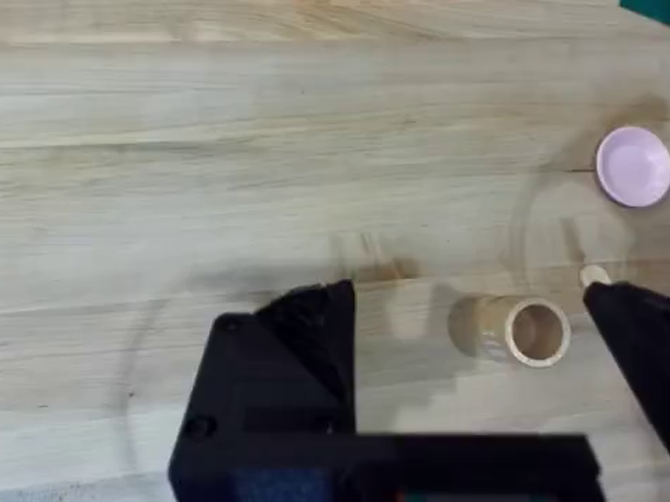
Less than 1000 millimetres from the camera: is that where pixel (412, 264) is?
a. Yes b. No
a
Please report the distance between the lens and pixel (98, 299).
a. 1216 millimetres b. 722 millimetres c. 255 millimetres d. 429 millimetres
d
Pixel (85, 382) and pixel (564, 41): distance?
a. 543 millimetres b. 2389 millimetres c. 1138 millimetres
a
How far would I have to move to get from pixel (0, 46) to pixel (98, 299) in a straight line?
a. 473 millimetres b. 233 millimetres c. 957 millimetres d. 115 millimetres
b
